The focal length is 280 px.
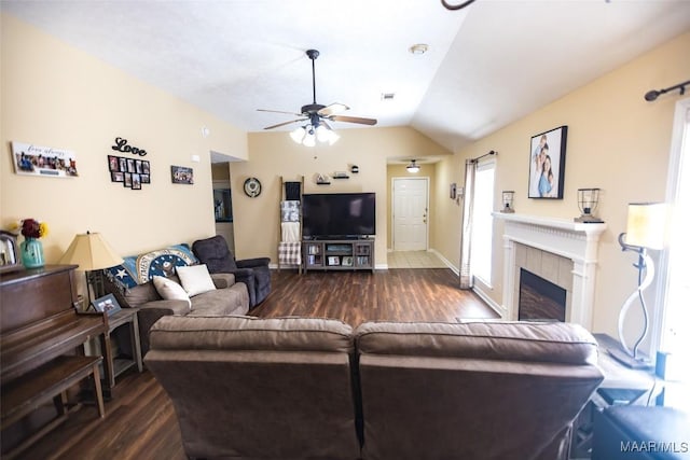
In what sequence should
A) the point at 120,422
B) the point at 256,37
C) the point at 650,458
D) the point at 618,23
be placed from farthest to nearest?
the point at 256,37
the point at 120,422
the point at 618,23
the point at 650,458

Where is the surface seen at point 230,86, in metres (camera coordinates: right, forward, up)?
(-1.40, 3.46, 1.75)

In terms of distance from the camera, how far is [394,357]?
120cm

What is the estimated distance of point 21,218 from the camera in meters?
2.06

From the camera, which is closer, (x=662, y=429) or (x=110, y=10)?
(x=662, y=429)

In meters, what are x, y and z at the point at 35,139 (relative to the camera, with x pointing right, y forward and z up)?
(-2.34, 2.14, 0.68)

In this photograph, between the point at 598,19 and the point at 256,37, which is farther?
the point at 256,37

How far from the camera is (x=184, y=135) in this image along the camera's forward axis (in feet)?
12.7

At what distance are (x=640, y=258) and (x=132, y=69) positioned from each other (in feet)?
14.6

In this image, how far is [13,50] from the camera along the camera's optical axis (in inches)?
79.7

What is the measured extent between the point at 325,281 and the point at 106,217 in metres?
3.29

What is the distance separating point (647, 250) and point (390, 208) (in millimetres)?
6128

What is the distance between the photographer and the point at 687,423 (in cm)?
124

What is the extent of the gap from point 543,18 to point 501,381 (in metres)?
2.20

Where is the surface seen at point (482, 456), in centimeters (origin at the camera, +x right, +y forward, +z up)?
(63, 129, -103)

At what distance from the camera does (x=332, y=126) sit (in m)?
5.45

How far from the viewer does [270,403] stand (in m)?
1.33

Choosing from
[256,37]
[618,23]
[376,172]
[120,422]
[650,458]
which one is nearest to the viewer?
[650,458]

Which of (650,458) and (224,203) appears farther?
(224,203)

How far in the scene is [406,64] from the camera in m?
2.89

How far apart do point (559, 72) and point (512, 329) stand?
2167 millimetres

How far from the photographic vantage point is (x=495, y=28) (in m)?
2.09

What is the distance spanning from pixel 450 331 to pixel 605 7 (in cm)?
197
